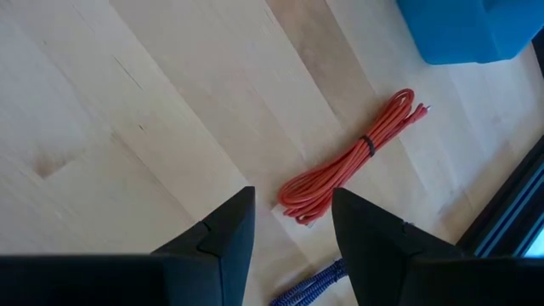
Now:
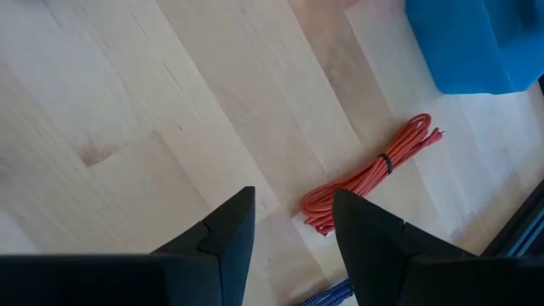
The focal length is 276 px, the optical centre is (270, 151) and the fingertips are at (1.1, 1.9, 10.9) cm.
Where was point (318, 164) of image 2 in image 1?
[296, 151]
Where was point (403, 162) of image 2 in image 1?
[386, 143]
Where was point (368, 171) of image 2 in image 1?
[349, 155]
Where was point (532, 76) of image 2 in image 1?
[522, 41]
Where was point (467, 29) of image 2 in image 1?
out of view
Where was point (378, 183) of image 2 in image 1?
[359, 167]
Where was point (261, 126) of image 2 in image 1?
[231, 117]
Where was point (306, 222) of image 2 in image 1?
[285, 213]
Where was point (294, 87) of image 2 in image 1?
[265, 72]
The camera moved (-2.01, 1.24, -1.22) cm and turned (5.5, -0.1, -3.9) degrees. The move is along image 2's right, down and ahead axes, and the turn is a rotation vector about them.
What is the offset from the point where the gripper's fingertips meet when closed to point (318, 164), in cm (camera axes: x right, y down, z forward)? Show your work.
Same point in image 1: (296, 151)
Lens distortion: small
Corrected for the turn = (296, 151) rotated by (-5.5, 0.1, 3.9) degrees = (296, 179)
Disparity in x = 296 - 318 = -22 px
Pixels from centre = 296 - 270 = 26 px
Depth = (focal length * move right - pixels from centre * move ahead) / disparity = (276 * (-2.01) - 26 * (-1.22)) / (-22) = (-554.76 - (-31.72)) / (-22) = -523.04 / (-22) = 23.8 cm
Right of the camera = (x - centre x) * depth / focal length = (318 - 270) * 23.8 / 276 = 4.1 cm
Down from the camera = (y - centre y) * depth / focal length = (164 - 151) * 23.8 / 276 = 1.1 cm
From the fingertips = (right, down, depth) - fingertips = (4.1, 1.1, 23.8) - (1.1, 1.9, 10.9) = (3.0, -0.8, 12.9) cm
Between the fingers? no
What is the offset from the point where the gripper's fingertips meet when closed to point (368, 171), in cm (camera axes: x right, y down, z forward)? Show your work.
Same point in image 1: (349, 155)
Lens distortion: small
Corrected for the turn = (349, 155) rotated by (-5.5, 0.1, 3.9) degrees = (349, 187)
Disparity in x = 349 - 368 = -19 px
Pixels from centre = 349 - 270 = 79 px
Depth = (focal length * move right - pixels from centre * move ahead) / disparity = (276 * (-2.01) - 79 * (-1.22)) / (-19) = (-554.76 - (-96.38)) / (-19) = -458.38 / (-19) = 24.1 cm
Right of the camera = (x - centre x) * depth / focal length = (368 - 270) * 24.1 / 276 = 8.6 cm
Down from the camera = (y - centre y) * depth / focal length = (171 - 151) * 24.1 / 276 = 1.7 cm
From the fingertips = (right, down, depth) - fingertips = (8.6, 1.7, 24.1) - (1.1, 1.9, 10.9) = (7.5, -0.2, 13.2) cm
Between the fingers? no
